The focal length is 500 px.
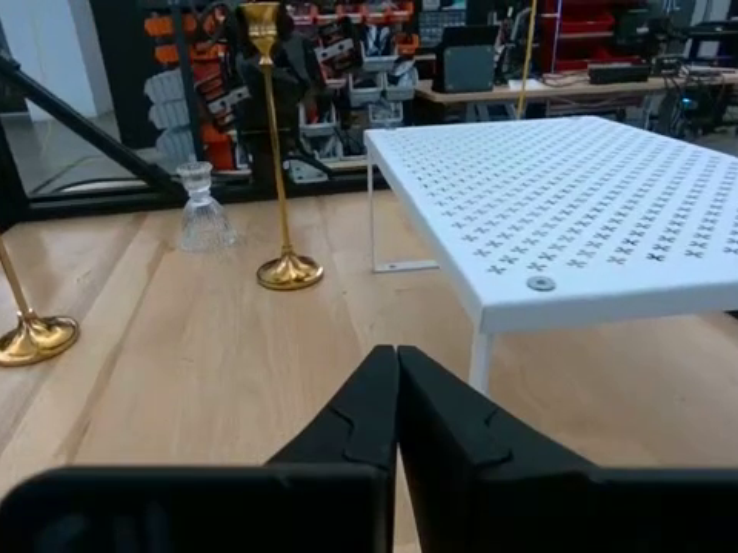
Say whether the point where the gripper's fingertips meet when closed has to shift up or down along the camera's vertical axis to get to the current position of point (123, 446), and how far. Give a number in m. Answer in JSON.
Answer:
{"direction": "down", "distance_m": 0.087}

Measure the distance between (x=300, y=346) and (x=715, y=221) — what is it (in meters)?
0.28

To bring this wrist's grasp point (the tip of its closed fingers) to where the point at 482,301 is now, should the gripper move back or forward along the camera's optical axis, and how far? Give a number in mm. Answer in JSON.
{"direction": "forward", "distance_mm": 63}

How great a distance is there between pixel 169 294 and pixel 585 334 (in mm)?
374

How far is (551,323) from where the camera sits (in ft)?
0.58

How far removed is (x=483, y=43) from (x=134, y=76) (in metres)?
2.63

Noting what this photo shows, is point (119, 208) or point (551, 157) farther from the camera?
point (119, 208)

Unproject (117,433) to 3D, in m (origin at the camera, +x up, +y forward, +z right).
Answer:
(-0.101, 0.307, -0.161)

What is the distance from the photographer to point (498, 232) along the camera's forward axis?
0.23 metres

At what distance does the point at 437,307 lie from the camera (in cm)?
43.7

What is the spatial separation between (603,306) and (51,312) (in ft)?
1.52

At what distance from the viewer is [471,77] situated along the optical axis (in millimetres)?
2246

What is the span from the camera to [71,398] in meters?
0.34

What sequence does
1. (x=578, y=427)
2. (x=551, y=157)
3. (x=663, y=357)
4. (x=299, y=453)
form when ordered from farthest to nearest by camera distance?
1. (x=663, y=357)
2. (x=551, y=157)
3. (x=578, y=427)
4. (x=299, y=453)

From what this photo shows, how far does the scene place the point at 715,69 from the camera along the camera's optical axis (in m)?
2.58

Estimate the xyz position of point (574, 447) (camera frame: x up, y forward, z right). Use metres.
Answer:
(-0.101, 0.294, 0.120)

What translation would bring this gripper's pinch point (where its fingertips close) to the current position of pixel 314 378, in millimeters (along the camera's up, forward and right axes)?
(-54, 244, -44)

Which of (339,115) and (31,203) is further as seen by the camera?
(339,115)

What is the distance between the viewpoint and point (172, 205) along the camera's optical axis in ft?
2.29

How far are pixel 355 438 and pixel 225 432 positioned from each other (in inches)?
10.65

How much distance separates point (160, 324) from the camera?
424 millimetres

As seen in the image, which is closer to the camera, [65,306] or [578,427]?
[578,427]

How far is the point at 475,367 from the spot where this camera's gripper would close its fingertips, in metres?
0.09

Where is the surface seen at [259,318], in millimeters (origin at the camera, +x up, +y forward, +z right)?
(-37, 428, -96)

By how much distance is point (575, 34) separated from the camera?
4415 mm

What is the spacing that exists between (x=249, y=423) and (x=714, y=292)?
257 mm

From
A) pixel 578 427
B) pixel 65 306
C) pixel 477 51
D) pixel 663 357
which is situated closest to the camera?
pixel 578 427
